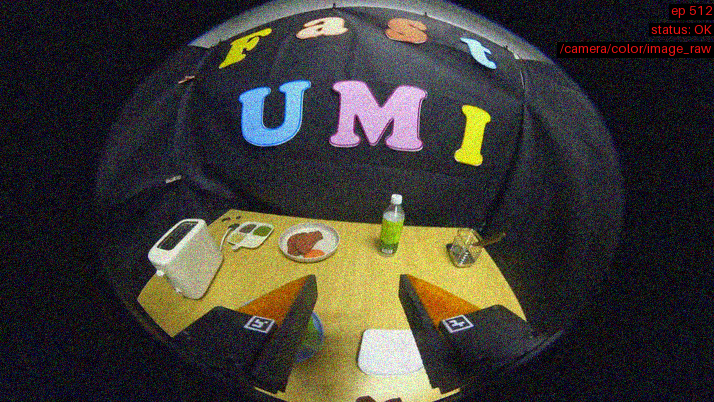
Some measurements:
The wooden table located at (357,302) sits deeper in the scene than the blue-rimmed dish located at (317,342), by twelve centimetres.
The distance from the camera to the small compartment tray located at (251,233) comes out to fifty-nine centimetres.
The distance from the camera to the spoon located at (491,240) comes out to forty-five centimetres.
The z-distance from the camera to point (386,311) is thirty-six centimetres.
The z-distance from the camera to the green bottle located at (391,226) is fifty centimetres.
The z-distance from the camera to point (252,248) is fifty-three centimetres.
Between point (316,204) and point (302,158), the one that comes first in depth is point (302,158).
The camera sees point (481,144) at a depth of sixty-two centimetres.
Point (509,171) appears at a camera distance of sixty-nine centimetres.
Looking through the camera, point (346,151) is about sixty-six centimetres away.
